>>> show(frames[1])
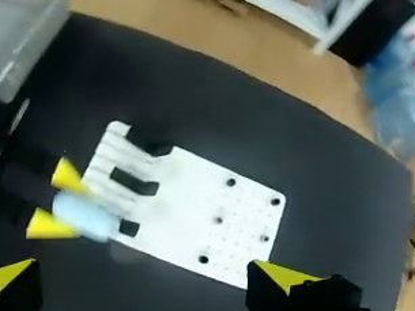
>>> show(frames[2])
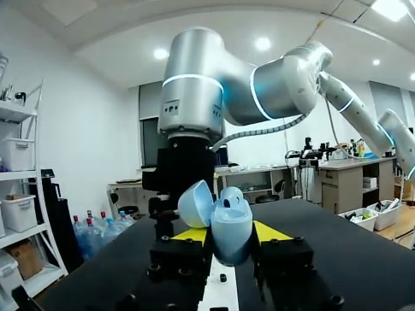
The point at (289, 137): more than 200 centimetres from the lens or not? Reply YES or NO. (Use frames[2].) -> YES
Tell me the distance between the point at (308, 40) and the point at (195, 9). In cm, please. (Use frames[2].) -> 154.9 centimetres
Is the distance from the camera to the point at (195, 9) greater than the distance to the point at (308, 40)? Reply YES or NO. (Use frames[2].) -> NO
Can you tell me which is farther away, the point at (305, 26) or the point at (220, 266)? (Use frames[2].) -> the point at (305, 26)
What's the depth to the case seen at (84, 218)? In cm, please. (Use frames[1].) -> 17.9 centimetres
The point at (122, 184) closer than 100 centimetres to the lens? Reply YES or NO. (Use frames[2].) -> NO
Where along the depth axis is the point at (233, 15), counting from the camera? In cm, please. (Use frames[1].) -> 160.3 centimetres
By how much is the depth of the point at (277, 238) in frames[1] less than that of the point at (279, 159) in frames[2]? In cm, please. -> 244.4 centimetres
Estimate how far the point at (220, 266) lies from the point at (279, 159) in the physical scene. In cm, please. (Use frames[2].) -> 285.1 centimetres
